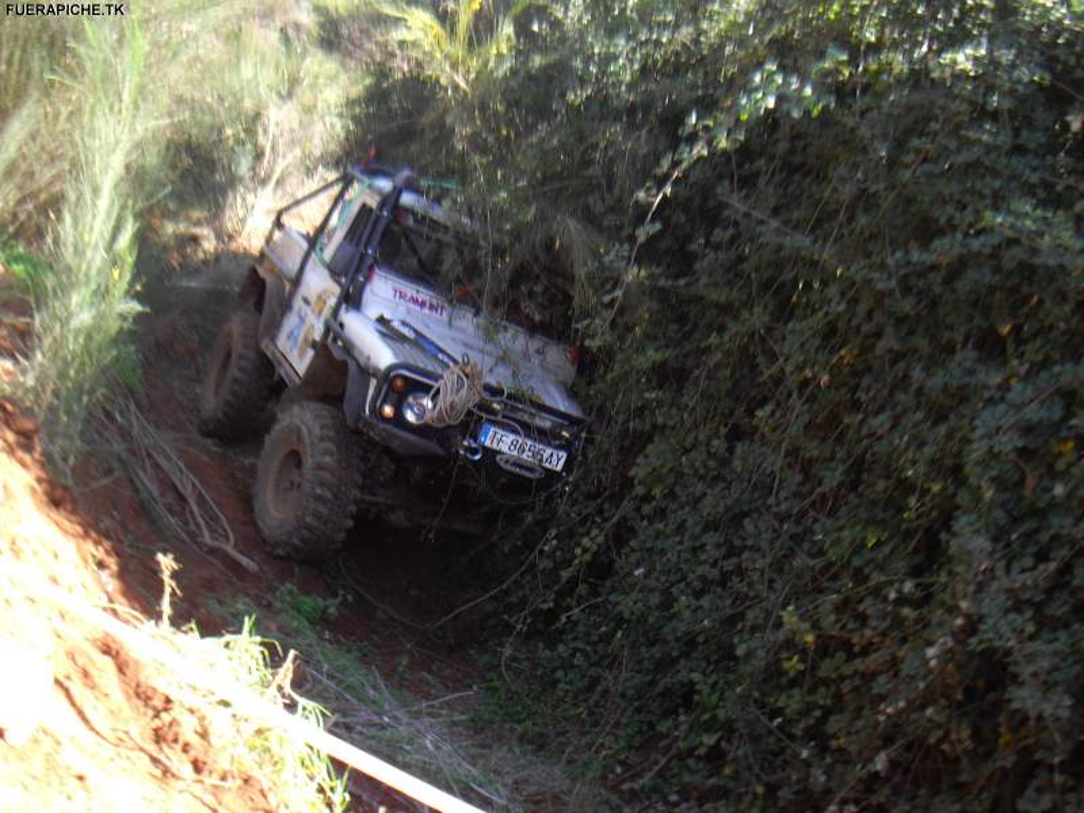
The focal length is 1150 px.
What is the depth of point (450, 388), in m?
5.56
